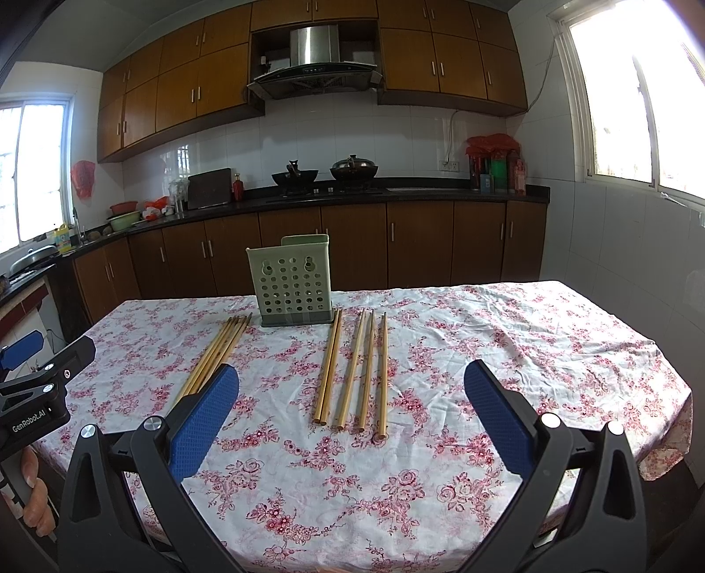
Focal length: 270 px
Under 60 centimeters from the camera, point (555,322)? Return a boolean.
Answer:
True
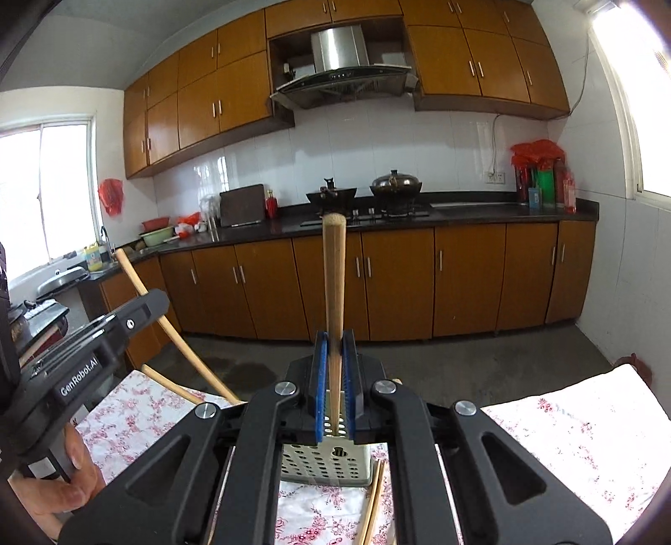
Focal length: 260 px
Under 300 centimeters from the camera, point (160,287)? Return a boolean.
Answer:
True
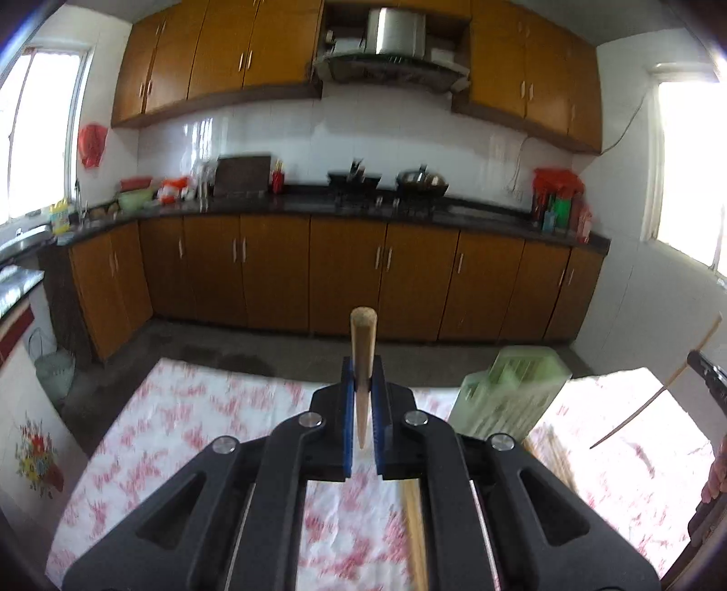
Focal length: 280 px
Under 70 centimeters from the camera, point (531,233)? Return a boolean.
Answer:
False
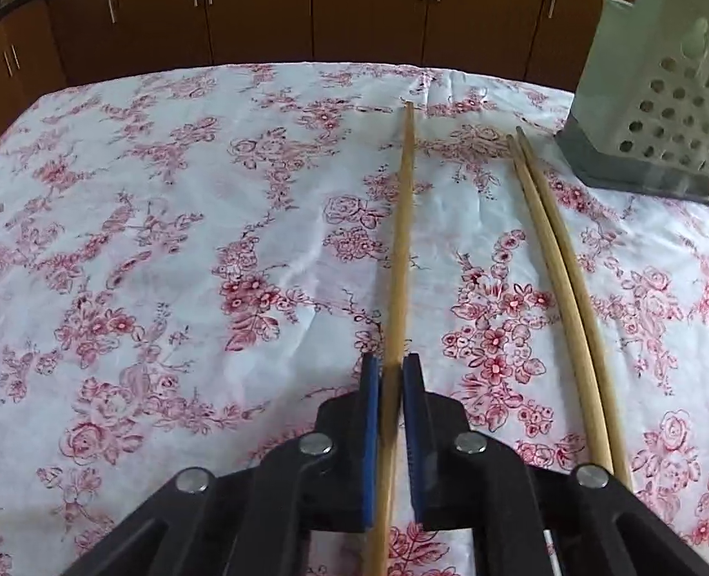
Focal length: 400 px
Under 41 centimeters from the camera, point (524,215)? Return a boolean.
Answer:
True
